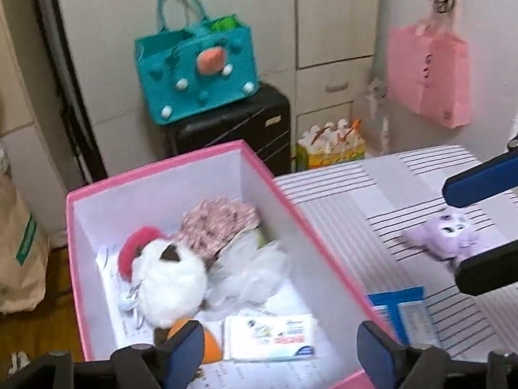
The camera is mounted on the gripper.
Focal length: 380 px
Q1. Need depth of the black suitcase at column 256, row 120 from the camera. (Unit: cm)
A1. 96.3 centimeters or so.

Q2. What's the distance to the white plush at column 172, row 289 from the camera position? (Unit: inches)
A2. I'd estimate 12.8 inches.

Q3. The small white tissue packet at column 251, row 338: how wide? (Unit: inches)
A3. My estimate is 1.6 inches.

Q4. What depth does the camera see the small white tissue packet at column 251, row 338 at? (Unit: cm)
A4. I'd estimate 33.1 centimeters.

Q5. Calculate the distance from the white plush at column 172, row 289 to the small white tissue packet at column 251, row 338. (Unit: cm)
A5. Just about 8.3 centimeters.

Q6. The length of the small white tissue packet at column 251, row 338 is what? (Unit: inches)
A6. 3.2 inches, roughly.

